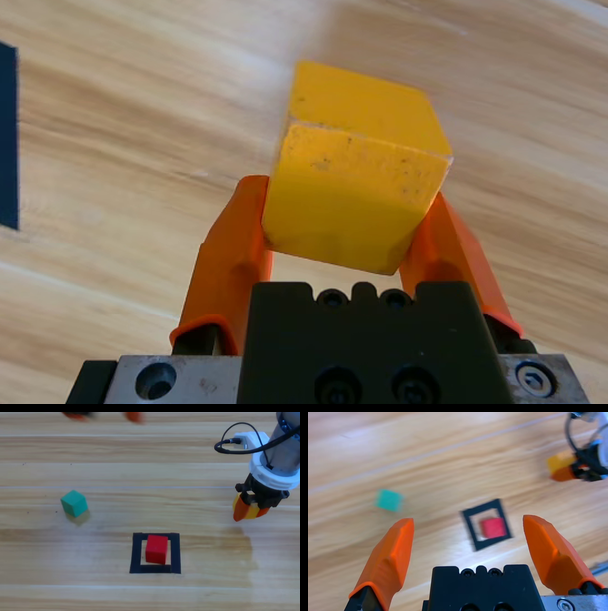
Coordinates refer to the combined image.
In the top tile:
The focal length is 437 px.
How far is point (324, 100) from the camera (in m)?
0.113
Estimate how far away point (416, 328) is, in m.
0.074
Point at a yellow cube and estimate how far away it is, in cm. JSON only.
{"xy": [356, 179], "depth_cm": 10.9}
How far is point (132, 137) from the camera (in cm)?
19.4
